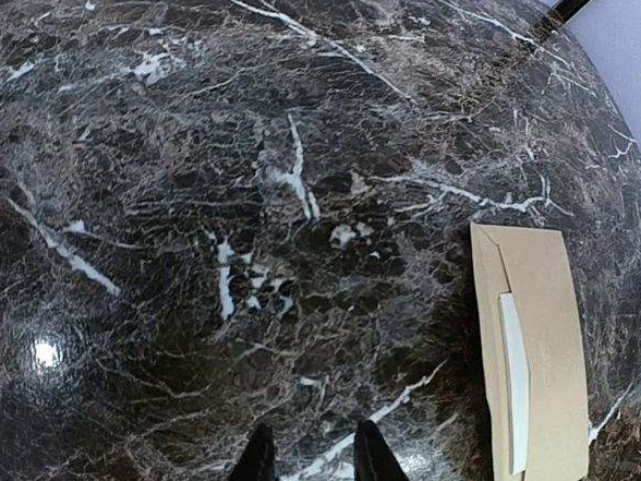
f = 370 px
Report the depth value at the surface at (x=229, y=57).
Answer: About 224mm.
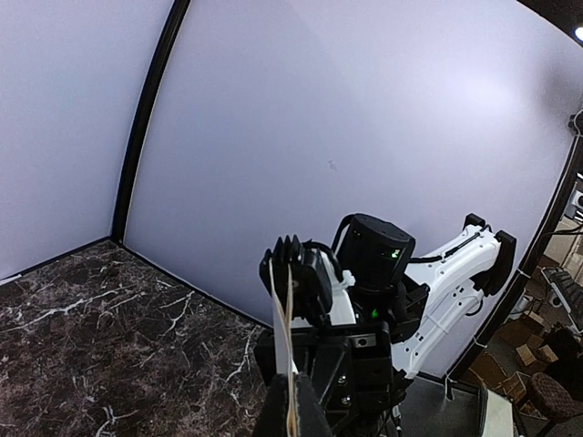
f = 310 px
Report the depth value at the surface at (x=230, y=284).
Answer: About 786mm.
